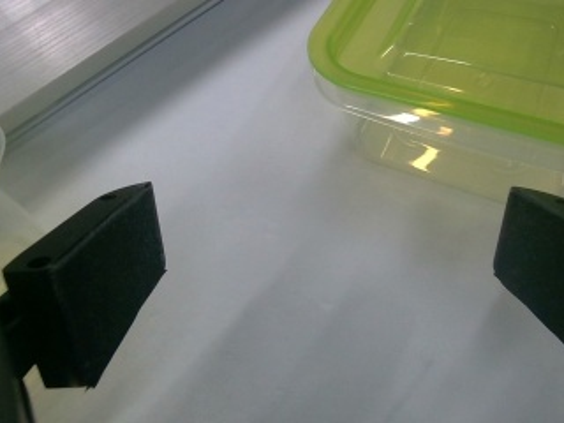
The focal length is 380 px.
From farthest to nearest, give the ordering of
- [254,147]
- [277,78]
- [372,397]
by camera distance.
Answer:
1. [277,78]
2. [254,147]
3. [372,397]

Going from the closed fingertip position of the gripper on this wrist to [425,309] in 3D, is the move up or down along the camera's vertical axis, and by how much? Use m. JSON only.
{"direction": "down", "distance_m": 0.030}

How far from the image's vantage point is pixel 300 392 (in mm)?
118

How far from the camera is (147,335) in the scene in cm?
13.5

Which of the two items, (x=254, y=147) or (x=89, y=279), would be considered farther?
(x=254, y=147)

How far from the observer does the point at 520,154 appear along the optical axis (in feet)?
0.487

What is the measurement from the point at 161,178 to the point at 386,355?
116 mm

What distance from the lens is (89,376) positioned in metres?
0.073

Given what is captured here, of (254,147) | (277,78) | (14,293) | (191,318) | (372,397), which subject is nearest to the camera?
(14,293)

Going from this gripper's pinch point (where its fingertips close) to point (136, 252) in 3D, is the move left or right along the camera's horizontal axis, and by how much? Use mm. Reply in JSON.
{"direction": "left", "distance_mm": 50}

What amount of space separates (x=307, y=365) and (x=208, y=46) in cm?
17.3

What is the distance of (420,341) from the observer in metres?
0.119

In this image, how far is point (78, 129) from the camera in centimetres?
19.3

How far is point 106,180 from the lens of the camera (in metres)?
0.174

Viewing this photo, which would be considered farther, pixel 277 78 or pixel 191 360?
pixel 277 78

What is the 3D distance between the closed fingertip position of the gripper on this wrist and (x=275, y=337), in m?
0.047

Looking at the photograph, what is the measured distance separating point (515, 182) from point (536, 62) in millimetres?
68

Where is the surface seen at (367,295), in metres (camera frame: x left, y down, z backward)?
(-0.029, 0.029, -0.130)

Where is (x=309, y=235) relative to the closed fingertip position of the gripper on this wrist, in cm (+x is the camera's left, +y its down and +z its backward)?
(0.6, 0.7, -3.4)

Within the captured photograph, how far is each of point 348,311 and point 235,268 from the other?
4.4 centimetres

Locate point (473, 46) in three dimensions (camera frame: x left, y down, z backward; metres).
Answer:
(-0.093, -0.080, -0.179)

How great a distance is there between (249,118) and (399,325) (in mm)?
112

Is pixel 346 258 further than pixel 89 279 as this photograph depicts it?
Yes

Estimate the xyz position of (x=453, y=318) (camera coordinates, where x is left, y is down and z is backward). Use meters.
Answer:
(-0.056, 0.035, -0.121)

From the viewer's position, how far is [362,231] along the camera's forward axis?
14.2 cm

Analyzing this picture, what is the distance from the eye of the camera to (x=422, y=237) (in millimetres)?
137

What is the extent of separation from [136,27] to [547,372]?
232 mm
